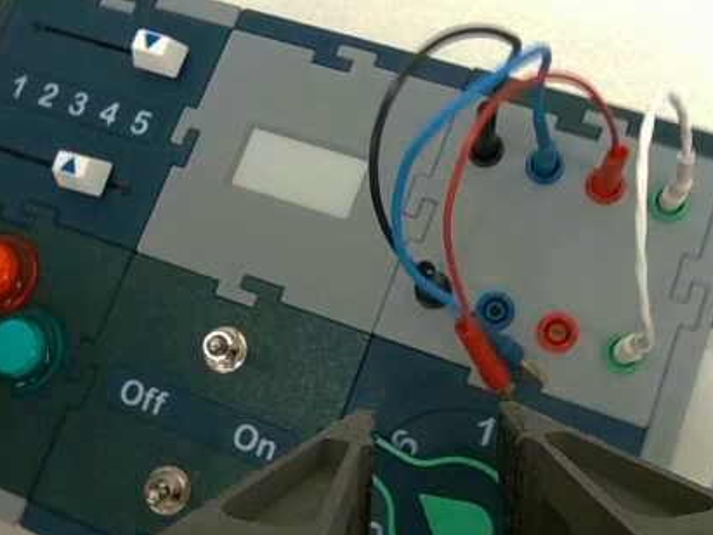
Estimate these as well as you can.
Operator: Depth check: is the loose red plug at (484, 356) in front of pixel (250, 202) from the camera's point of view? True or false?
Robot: True.
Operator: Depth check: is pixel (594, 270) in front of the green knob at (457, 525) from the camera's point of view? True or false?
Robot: False.
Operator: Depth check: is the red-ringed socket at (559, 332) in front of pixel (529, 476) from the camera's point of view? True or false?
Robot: False.
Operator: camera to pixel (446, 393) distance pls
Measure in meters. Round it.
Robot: 0.25 meters.
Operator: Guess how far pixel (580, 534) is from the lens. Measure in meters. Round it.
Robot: 0.09 meters.
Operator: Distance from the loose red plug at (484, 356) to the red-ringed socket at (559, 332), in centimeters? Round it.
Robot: 3 centimeters.
